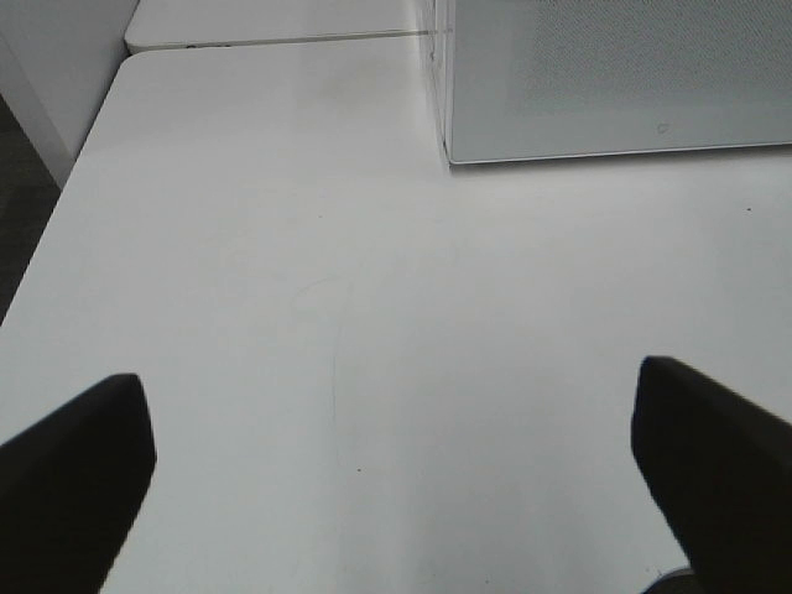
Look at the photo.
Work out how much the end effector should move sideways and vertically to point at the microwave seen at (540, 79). Adjust 0.12 m right and 0.04 m up.
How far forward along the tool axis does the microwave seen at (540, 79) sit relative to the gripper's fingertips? About 0.38 m along the axis.
